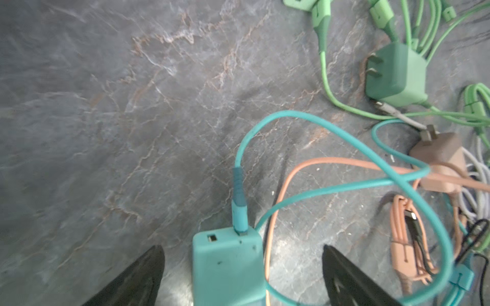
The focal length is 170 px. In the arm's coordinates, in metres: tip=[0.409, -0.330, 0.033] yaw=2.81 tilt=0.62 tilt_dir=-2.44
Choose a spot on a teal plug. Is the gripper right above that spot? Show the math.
Teal plug: pixel (227, 267)
Going straight down, the gripper lands at: (243, 251)
Offset right in the picture ≈ -0.010 m
Offset up in the picture ≈ -0.005 m
Picture right, in the arm's axes = (cos(yaw), sin(yaw)) = (cos(2.81), sin(2.81)) = (-0.946, 0.326)
Picture up, in the arm's axes = (-sin(yaw), cos(yaw)) = (-0.326, -0.946)
Move = offset right × picture right + offset up × picture up = -0.010 × (-0.946, 0.326) + (-0.005) × (-0.326, -0.946) = (0.011, 0.001) m
Goal = tip + move = (0.409, -0.330) + (0.011, 0.001) = (0.420, -0.329) m
Length of the move = √(0.011² + 0.001²) = 0.011 m
Lined up (within 0.02 m)? 0.011 < 0.02, so yes
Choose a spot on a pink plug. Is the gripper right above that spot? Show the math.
Pink plug: pixel (440, 156)
Going straight down, the gripper lands at: (243, 251)
Offset right in the picture ≈ 0.207 m
Offset up in the picture ≈ 0.052 m
Picture right, in the arm's axes = (cos(yaw), sin(yaw)) = (cos(2.81), sin(2.81)) = (-0.946, 0.326)
Picture up, in the arm's axes = (-sin(yaw), cos(yaw)) = (-0.326, -0.946)
Move = offset right × picture right + offset up × picture up = 0.207 × (-0.946, 0.326) + 0.052 × (-0.326, -0.946) = (-0.213, 0.018) m
Goal = tip + move = (0.409, -0.330) + (-0.213, 0.018) = (0.196, -0.312) m
Length of the move = √((-0.213)² + 0.018²) = 0.214 m
Lined up (within 0.02 m)? 0.214 ≥ 0.02, so no
